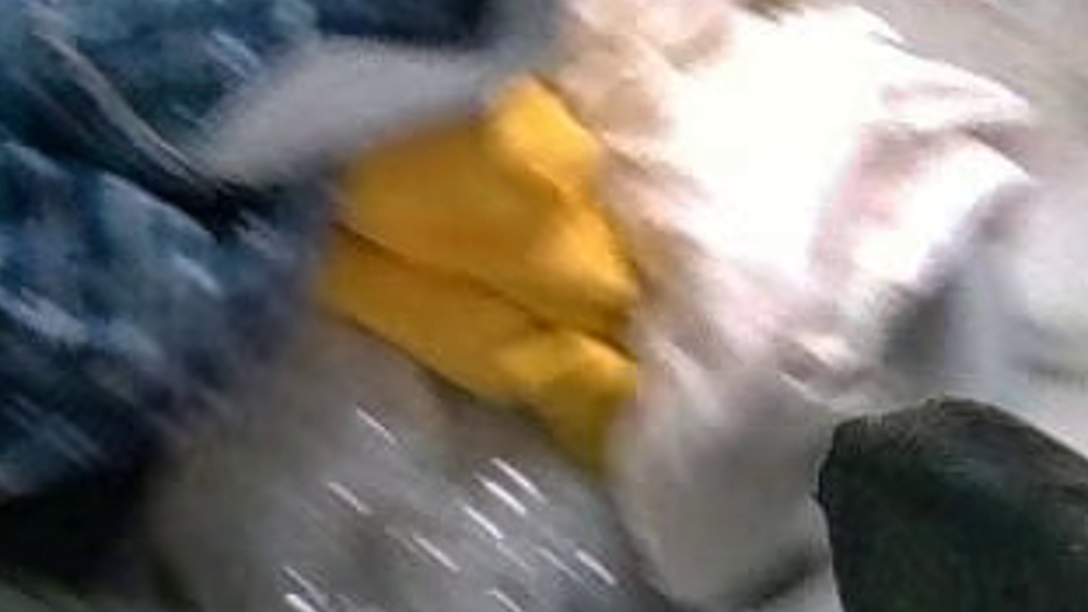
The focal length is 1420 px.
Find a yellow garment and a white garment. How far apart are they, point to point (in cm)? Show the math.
Yellow garment: at (477, 253), depth: about 30.9 cm
White garment: at (802, 173), depth: about 35.7 cm
Difference in the image plane: about 9.0 cm
Depth difference = 35.7 - 30.9 = 4.8 cm
Straight-line distance = sqrt(difference in the image plane^2 + depth difference^2) = sqrt(9.0^2 + 4.8^2) = 10.2 cm
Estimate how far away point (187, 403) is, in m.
0.264
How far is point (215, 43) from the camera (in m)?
0.264
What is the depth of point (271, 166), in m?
0.253
